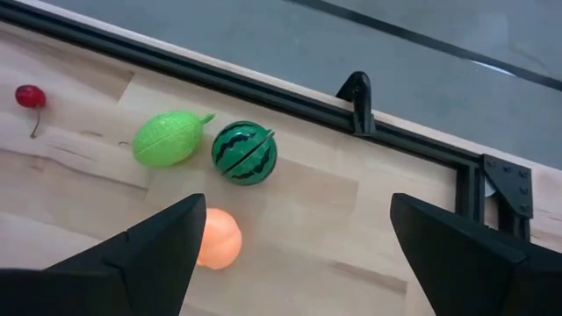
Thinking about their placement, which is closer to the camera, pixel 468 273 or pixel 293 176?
pixel 468 273

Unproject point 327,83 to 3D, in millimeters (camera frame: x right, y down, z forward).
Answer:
(231, -357, 1392)

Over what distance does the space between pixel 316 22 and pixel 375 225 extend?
1.44 meters

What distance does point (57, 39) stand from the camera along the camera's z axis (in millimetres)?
319

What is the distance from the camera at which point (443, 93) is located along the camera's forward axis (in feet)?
4.83

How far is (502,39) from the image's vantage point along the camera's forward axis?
1.67 metres

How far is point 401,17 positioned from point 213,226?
1771mm

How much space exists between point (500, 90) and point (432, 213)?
6.170 feet

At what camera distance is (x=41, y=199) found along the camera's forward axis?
26.5 centimetres

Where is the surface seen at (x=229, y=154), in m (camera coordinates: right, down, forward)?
(-0.044, -0.003, 0.251)

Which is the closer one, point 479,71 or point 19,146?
point 19,146

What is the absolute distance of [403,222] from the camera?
10.0 centimetres

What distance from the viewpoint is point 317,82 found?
4.548 feet

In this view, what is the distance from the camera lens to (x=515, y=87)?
5.100 ft

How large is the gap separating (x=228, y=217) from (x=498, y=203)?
306 millimetres

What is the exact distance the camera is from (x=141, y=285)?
6.3 centimetres

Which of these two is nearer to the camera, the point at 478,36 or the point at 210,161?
the point at 210,161

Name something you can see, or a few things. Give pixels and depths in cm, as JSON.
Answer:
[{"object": "peach-coloured ball", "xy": [216, 239], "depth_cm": 24.1}, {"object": "striped watermelon ball", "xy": [244, 151], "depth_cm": 25.0}, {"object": "light green fruit", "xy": [169, 139], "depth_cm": 26.1}, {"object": "cherry", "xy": [30, 96], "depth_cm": 27.9}]
